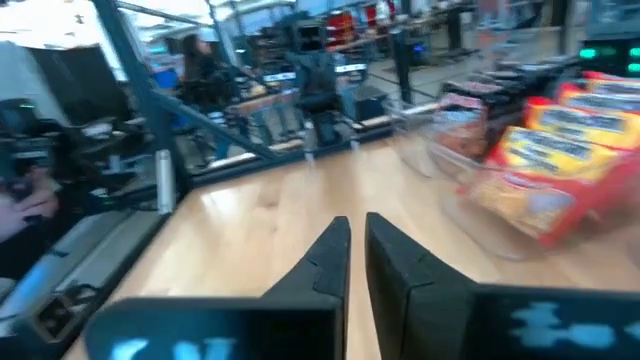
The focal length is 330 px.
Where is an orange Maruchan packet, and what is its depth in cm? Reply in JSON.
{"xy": [574, 98], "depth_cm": 39.2}
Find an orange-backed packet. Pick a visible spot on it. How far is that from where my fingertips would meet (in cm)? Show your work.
Where the fingertips would meet: pixel (350, 234), depth ≈ 10.9 cm
Orange-backed packet: pixel (547, 178), depth ≈ 33.0 cm
Ahead = object depth - fingertip depth = 33.0 - 10.9 = 22.1 cm
Right of the fingertips ≈ 22.5 cm
Down from the fingertips ≈ -2.0 cm
Straight-line distance = sqrt(ahead^2 + right^2 + down^2) = sqrt(22.1^2 + 22.5^2 + (-2.0)^2) = 31.6 cm
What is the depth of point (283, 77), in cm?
57.6
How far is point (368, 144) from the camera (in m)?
0.736
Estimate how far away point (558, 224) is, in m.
0.315
